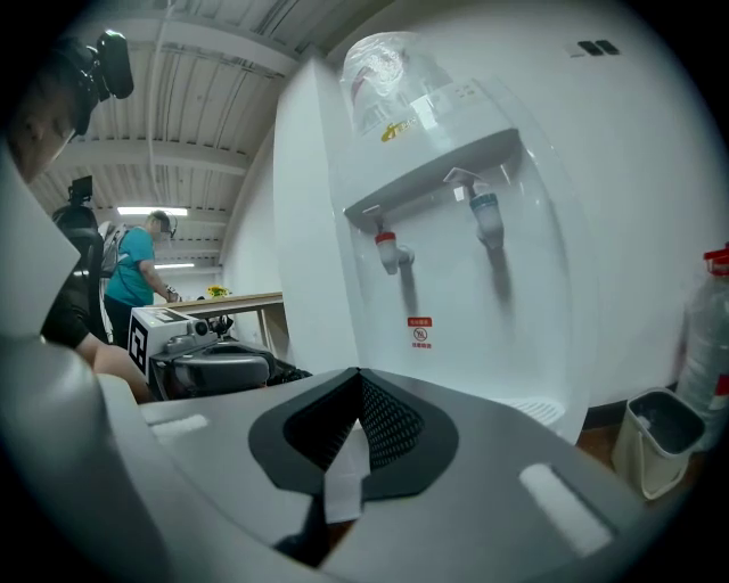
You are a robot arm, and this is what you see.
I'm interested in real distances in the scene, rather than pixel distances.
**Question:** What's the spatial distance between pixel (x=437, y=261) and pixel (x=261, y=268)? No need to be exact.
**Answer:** 201 cm

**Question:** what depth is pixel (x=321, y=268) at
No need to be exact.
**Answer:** 63 cm

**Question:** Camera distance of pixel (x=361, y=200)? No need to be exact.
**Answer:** 23 cm

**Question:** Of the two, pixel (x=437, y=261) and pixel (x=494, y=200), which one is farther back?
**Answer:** pixel (x=437, y=261)

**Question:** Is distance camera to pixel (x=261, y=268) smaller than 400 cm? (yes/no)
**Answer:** yes

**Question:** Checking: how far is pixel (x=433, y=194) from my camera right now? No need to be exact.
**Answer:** 20 cm

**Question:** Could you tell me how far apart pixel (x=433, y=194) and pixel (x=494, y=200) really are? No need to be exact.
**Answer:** 9 cm

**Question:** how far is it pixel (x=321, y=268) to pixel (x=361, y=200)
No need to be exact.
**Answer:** 43 cm

